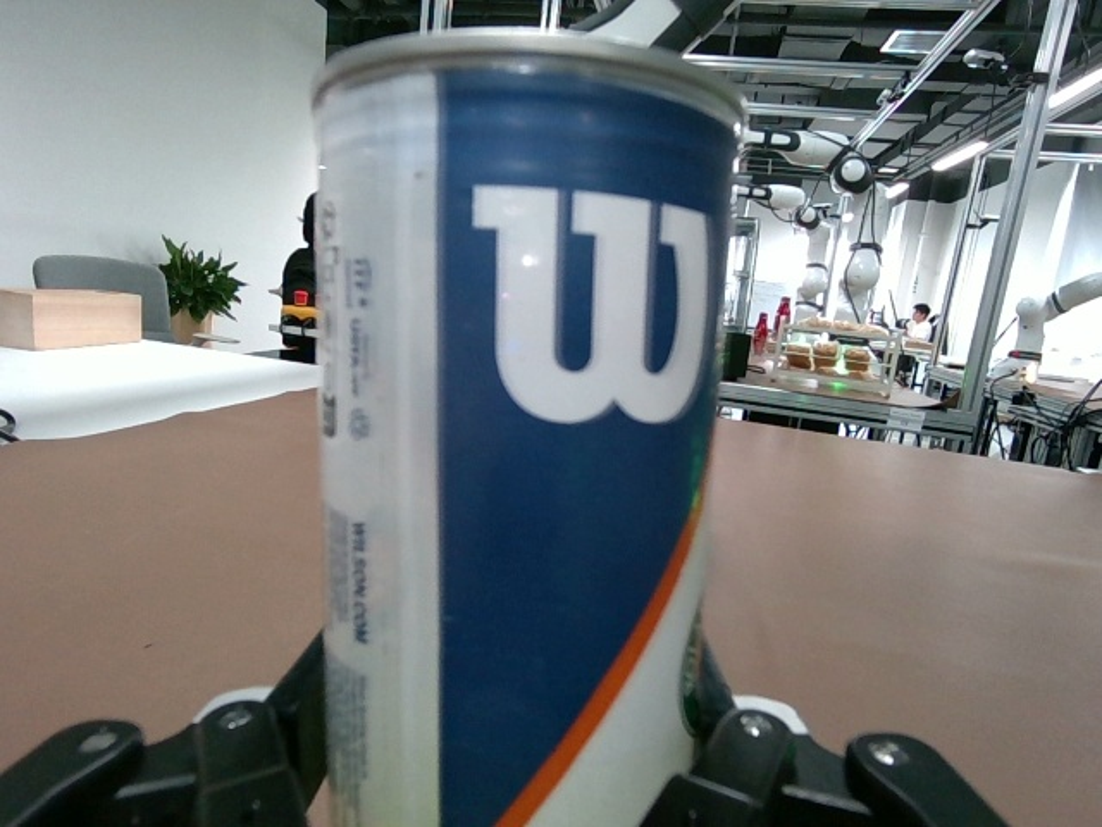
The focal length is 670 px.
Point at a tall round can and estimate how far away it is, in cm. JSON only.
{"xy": [526, 188], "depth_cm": 7.7}
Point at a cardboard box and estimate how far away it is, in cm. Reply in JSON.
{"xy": [40, 319], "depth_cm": 108.9}
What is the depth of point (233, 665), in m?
0.303
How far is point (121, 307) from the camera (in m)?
1.259
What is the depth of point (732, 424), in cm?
109.7
